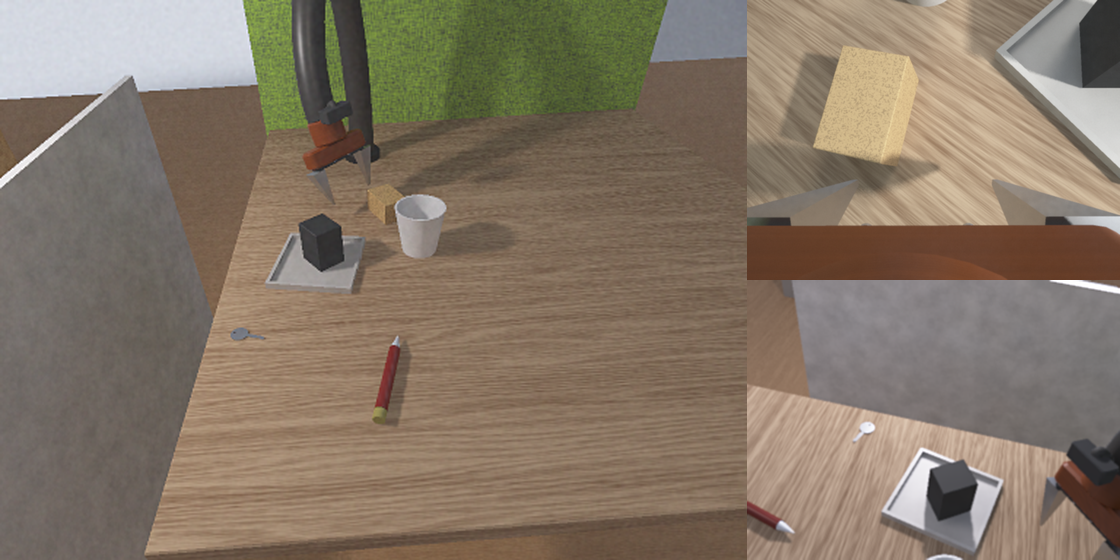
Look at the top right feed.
How far does the camera sit from pixel column 995, row 149?
198 mm
Guess how far the box at column 868, row 105 is from the lens.
168 mm
Depth to pixel column 1089, row 163, please.
189 mm
What distance separates pixel column 1072, row 198 from pixel column 1056, row 22?
149 mm
please estimate depth for pixel column 808, row 165
213 mm
From where the camera sits, does pixel column 1072, row 198 lie nearer than pixel column 772, row 112?
Yes
Report the depth value at pixel column 822, row 105.
221 mm
Now find how far pixel column 1089, row 163 is from the box at column 868, row 105.
176 mm
